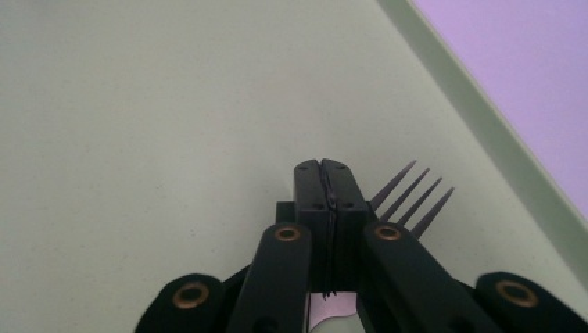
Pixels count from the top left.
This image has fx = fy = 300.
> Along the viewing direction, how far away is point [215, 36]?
16.9 cm
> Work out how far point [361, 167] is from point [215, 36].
10.9 cm
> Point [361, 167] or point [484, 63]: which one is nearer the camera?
point [361, 167]
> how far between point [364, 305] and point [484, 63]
16.1 cm
